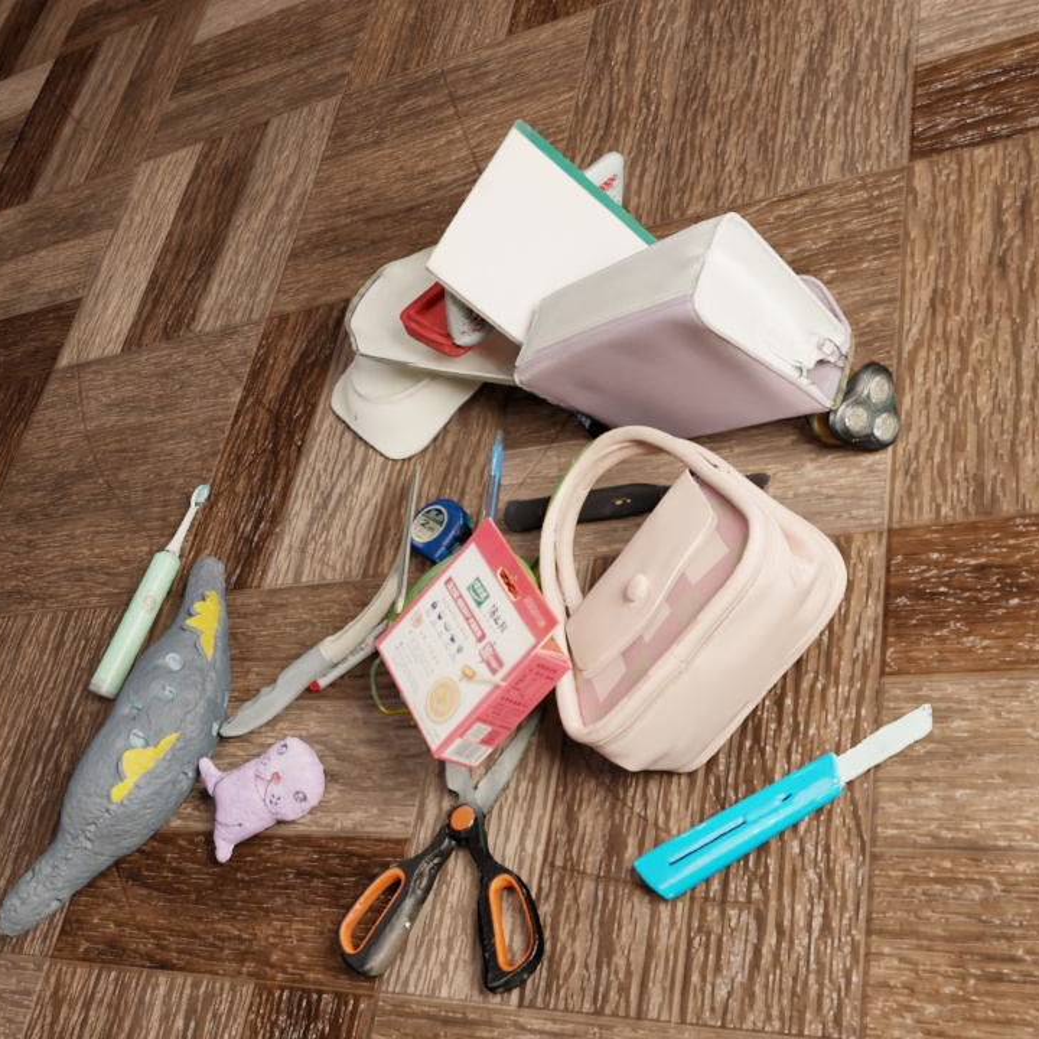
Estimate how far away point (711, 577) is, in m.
0.844
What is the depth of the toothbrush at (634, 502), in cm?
100.0
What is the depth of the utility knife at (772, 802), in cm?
81.9
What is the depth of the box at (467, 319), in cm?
109.1
